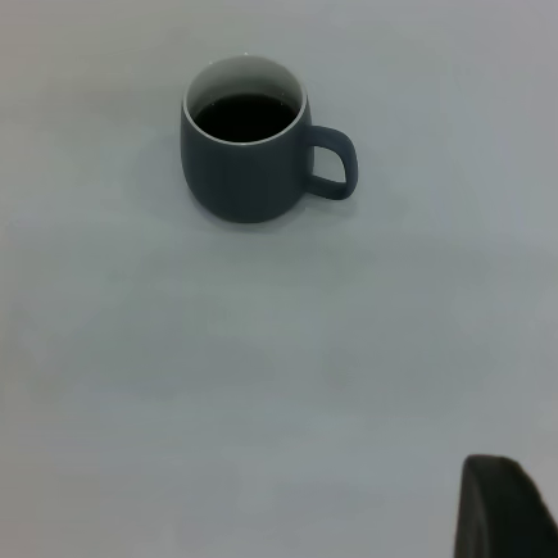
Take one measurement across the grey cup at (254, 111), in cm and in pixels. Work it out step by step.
True span ≈ 11.3 cm
Opposite edges: (239, 56), (284, 213)
Apparent span = √((284 − 239)² + (213 − 56)²) = 163 px
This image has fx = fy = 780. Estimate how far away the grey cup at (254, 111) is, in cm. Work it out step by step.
Depth = focal length × true span ÷ apparent span = 780 × 11.3 ÷ 163 = 54.1 cm
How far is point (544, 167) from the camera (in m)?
0.604
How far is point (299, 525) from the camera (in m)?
0.467
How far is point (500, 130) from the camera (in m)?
0.622
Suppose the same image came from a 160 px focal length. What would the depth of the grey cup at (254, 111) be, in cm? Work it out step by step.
Depth = focal length × true span ÷ apparent span = 160 × 11.3 ÷ 163 = 11.1 cm
